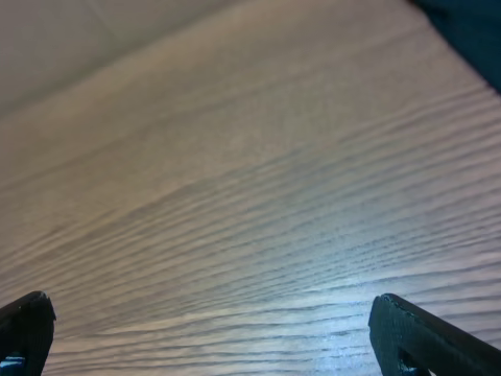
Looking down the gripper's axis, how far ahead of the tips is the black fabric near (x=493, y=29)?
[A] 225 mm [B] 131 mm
[A]
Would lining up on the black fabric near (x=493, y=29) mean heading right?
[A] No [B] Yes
[B]
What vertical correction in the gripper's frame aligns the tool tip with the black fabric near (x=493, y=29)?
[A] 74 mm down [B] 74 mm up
[B]
